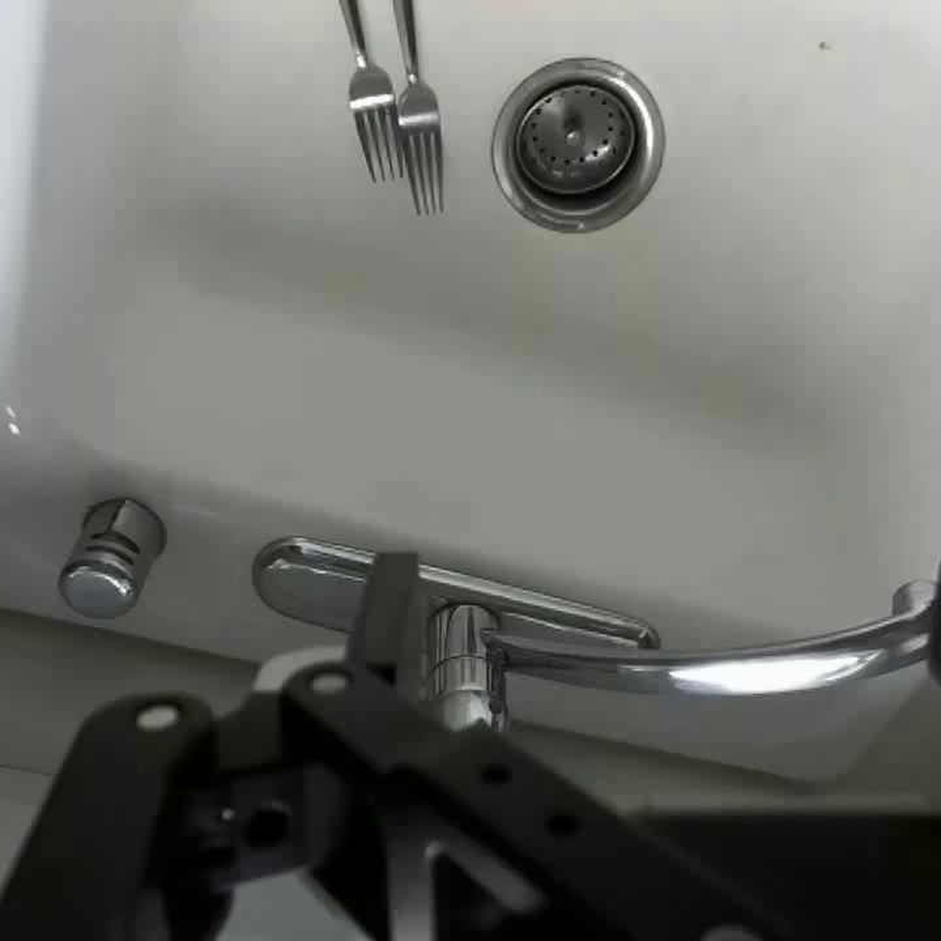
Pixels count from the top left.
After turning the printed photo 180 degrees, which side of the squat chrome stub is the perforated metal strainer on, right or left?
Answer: left
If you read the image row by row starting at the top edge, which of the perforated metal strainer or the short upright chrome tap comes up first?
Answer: the perforated metal strainer
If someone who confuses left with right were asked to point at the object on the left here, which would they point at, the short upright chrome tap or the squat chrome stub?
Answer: the short upright chrome tap
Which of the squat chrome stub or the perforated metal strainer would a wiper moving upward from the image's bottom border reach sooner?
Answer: the squat chrome stub
